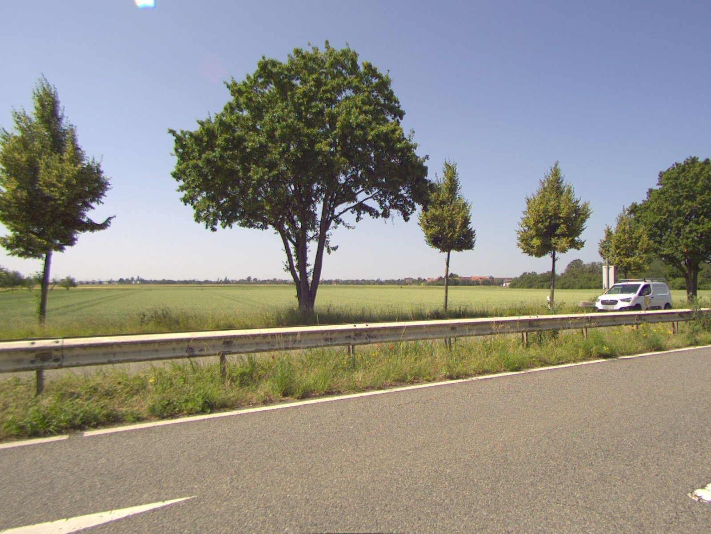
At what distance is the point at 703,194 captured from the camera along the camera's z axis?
38716 mm

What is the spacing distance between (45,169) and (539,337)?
17.6 metres

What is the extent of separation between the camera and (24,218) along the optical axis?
16761 mm

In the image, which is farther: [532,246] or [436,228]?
[532,246]

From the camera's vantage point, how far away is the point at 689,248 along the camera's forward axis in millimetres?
42310

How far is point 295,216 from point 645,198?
38508 millimetres

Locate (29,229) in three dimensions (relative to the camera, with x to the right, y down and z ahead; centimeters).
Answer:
(-1299, -142, 1747)

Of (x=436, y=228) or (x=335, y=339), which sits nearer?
(x=335, y=339)

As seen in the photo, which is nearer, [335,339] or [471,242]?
[335,339]

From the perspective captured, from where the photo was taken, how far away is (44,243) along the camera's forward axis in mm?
15902

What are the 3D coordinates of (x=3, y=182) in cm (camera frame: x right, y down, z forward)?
(-1278, -294, 1589)

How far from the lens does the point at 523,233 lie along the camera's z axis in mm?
32747

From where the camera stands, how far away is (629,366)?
7293mm

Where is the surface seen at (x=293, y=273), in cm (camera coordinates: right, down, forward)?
(-297, 27, 2090)

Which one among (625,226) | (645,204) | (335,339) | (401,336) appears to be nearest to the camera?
(335,339)

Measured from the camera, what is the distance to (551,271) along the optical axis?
108ft

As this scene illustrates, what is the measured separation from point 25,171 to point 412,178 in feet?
50.7

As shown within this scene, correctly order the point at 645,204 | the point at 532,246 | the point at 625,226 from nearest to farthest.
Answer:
the point at 532,246
the point at 625,226
the point at 645,204

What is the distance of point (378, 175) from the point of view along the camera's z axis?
20882 mm

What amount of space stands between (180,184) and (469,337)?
649 inches

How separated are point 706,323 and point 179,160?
19033 millimetres

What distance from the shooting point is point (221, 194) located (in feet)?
61.8

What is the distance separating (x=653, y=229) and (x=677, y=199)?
3.27m
